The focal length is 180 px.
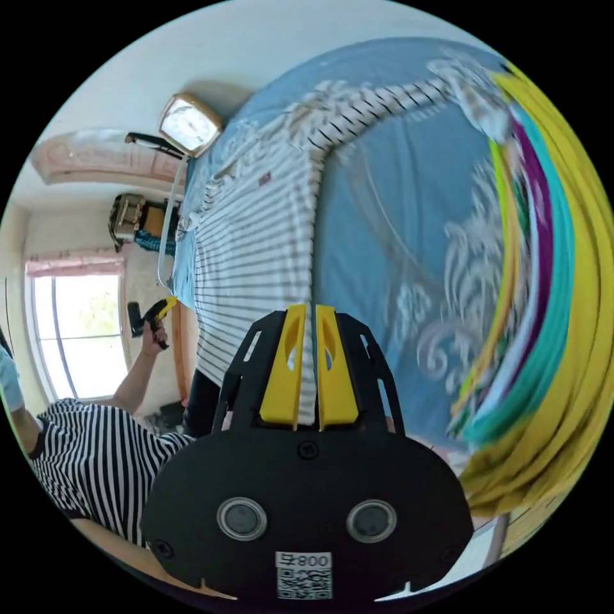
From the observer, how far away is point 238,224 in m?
0.483

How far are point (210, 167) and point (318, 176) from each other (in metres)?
0.867

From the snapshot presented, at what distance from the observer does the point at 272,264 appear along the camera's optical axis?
39.5cm

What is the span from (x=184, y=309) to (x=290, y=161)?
372.2 cm

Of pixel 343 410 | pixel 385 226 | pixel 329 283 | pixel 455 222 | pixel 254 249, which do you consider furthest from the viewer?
pixel 254 249

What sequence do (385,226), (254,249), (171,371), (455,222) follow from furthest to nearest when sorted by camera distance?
(171,371) → (254,249) → (385,226) → (455,222)

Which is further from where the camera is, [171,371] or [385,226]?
[171,371]

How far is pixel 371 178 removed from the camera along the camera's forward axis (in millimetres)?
244

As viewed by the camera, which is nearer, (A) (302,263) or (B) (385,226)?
(B) (385,226)

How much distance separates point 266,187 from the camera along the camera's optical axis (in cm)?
40.4

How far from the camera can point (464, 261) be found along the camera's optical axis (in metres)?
0.178

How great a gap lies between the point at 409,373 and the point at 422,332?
63 millimetres

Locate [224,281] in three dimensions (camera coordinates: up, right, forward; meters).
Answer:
(0.104, -0.278, 0.542)

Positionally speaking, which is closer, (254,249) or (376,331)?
(376,331)

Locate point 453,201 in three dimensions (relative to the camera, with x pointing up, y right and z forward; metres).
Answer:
(0.157, 0.203, 0.173)

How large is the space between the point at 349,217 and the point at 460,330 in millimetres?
247

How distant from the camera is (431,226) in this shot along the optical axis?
20.0 cm

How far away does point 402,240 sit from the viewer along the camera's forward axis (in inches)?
9.04

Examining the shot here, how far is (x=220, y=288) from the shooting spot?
560 mm

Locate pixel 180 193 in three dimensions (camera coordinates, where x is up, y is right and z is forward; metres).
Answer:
(1.696, -1.829, 1.812)

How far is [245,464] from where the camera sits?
1.56 inches

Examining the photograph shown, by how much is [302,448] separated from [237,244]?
54.6cm

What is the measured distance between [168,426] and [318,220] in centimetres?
512.7
